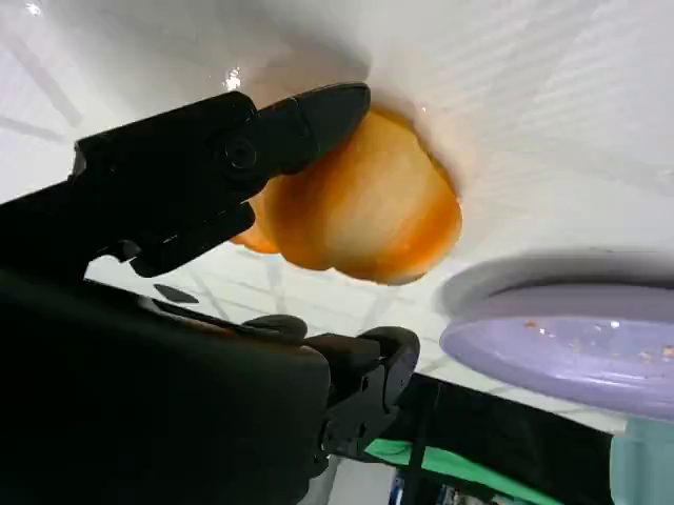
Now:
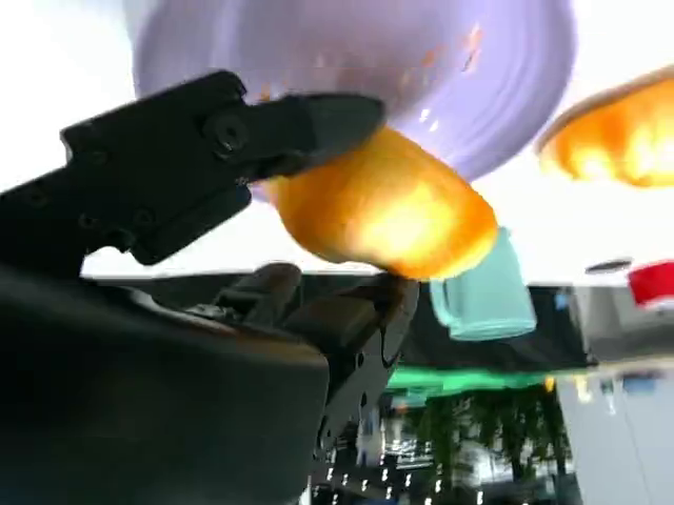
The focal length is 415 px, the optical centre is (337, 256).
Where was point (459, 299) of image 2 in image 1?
[643, 488]
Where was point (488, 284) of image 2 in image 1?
out of view
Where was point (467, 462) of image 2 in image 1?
out of view
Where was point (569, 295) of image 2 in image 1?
out of view
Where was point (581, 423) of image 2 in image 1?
out of view
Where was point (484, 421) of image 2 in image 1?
out of view
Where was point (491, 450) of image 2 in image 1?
out of view
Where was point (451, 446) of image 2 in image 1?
out of view
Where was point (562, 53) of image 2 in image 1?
out of view
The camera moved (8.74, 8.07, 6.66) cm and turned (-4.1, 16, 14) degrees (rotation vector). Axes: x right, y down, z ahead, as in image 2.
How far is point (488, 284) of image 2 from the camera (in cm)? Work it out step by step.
Same point in image 1: out of view, so can't triangulate
Depth by eye: about 38.3 cm
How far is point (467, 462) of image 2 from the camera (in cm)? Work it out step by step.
Same point in image 1: out of view, so can't triangulate
Depth by eye: about 399.0 cm
